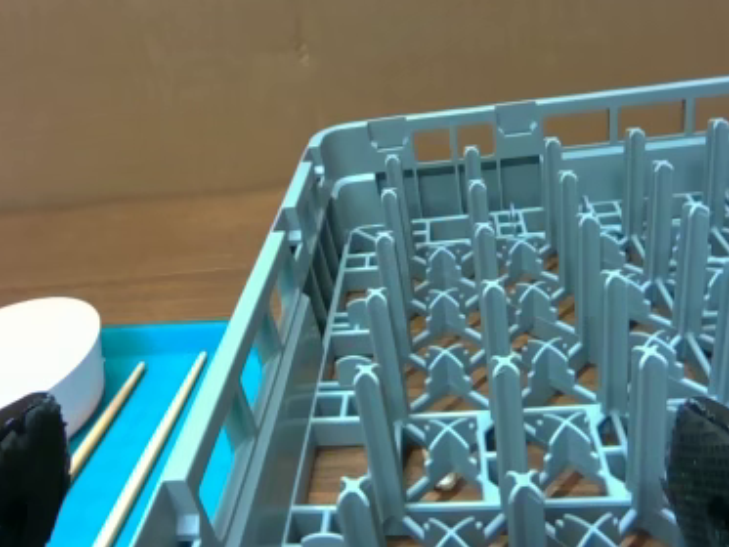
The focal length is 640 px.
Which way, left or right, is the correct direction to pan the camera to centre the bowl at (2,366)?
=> left
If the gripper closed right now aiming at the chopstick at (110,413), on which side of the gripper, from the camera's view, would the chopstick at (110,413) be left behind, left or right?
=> left
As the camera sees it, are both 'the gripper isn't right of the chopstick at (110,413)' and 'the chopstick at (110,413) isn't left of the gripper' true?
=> no
